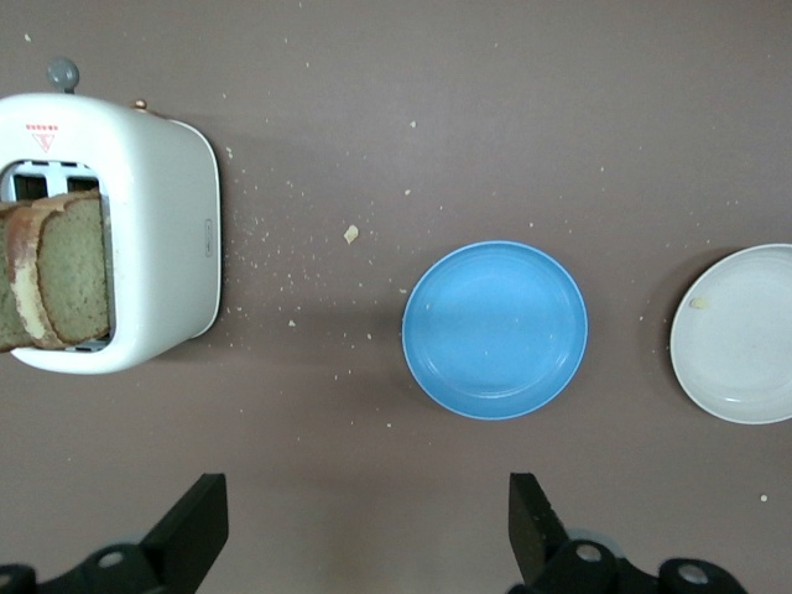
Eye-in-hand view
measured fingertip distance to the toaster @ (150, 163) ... 13.2 in
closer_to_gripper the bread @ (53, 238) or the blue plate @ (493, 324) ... the bread
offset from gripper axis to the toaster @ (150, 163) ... 7.5 in to the left / 6.0 in up
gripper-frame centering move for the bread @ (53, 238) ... 8.8 in to the left / 3.6 in up
